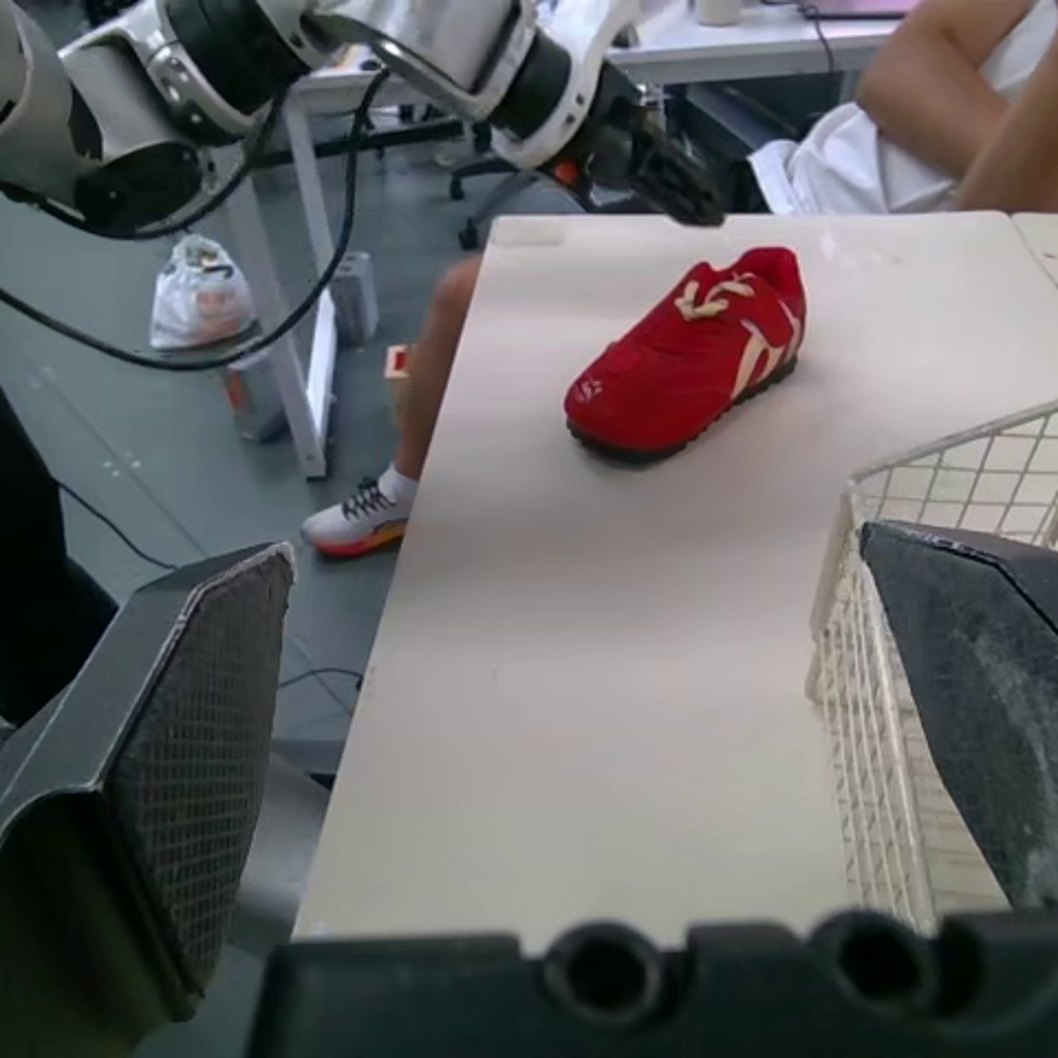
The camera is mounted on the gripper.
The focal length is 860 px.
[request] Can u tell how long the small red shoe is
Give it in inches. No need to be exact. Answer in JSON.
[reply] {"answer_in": 6}
